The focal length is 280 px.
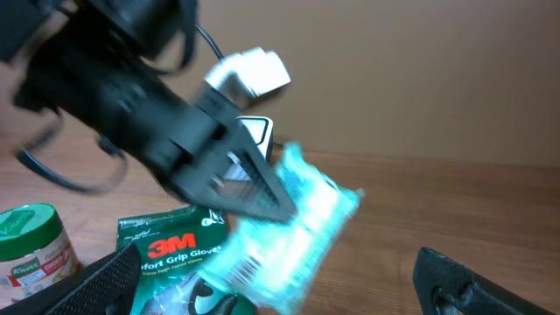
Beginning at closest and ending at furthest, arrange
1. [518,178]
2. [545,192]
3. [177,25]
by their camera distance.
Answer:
[177,25] → [545,192] → [518,178]

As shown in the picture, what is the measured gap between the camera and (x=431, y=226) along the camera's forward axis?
395 mm

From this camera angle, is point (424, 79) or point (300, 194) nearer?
point (300, 194)

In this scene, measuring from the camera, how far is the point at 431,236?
1.235 ft

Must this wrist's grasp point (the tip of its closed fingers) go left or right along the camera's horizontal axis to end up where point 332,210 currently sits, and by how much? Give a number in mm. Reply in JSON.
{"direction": "right", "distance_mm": 42}

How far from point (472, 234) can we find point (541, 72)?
33.3 centimetres

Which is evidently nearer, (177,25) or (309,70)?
(177,25)

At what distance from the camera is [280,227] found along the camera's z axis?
0.21 metres

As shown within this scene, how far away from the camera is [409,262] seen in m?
0.34

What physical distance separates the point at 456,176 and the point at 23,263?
0.63 meters

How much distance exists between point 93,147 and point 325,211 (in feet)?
2.24

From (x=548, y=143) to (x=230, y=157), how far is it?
2.094 ft

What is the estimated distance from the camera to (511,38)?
472 mm

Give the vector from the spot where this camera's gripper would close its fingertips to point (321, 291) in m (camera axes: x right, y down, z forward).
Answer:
(0.048, 0.110, 0.209)

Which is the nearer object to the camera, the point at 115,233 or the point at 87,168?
the point at 115,233

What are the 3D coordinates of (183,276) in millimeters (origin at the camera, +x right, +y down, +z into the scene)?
(-100, 128, 299)

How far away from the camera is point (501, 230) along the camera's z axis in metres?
0.38

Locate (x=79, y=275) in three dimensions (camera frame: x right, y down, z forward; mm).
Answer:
(-49, 30, 70)

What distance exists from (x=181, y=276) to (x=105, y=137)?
17.8 centimetres

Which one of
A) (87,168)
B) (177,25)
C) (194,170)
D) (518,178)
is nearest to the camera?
(194,170)

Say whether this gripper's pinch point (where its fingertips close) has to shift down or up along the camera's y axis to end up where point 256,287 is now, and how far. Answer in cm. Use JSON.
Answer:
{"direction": "down", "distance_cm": 5.6}

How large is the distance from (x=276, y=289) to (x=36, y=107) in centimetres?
20.6

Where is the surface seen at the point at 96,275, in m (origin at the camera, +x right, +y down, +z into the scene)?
(-0.046, 0.031, 0.072)

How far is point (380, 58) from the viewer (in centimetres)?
52.7

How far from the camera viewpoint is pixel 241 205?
191mm

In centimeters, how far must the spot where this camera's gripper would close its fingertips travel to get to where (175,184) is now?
10.6

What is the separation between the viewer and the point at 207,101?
176mm
